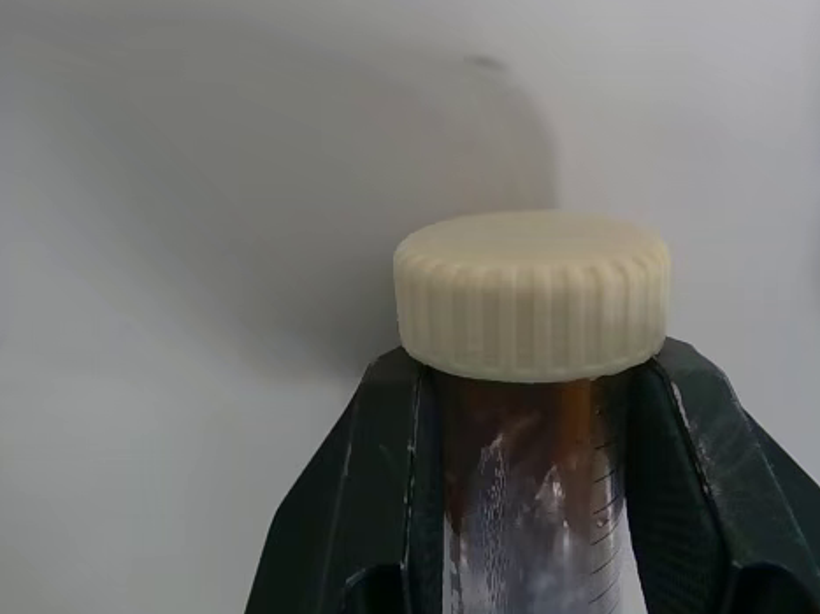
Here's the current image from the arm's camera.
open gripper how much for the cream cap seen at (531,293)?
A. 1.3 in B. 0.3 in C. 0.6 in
A.
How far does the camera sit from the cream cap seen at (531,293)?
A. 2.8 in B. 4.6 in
A.
